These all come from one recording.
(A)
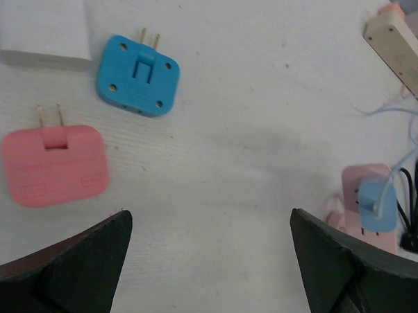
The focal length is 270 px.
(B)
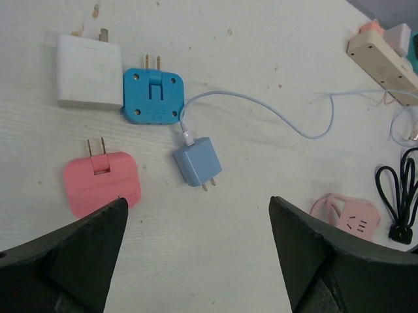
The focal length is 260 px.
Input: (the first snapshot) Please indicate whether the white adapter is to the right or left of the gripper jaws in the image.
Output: left
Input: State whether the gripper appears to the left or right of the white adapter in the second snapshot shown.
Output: right
